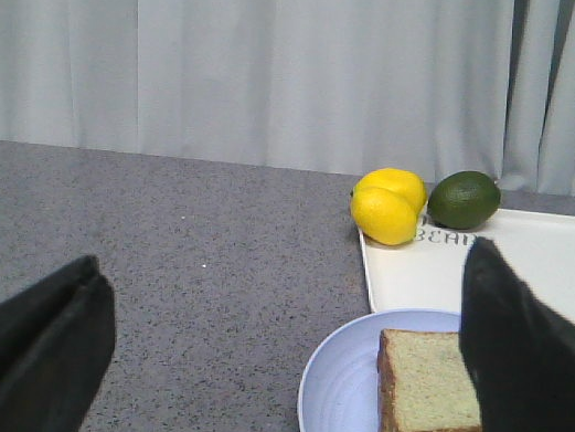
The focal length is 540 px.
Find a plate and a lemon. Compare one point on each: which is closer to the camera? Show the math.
Plate: at (338, 393), depth ~ 38.6 cm
Lemon: at (382, 213), depth ~ 57.6 cm
Comparison: 38.6 < 57.6
Closer: plate
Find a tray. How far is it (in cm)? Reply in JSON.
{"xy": [561, 254], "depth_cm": 63.1}
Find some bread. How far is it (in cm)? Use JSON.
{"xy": [428, 407], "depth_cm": 33.7}
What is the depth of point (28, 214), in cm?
59.4
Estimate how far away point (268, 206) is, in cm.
67.0
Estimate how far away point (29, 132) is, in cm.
77.4
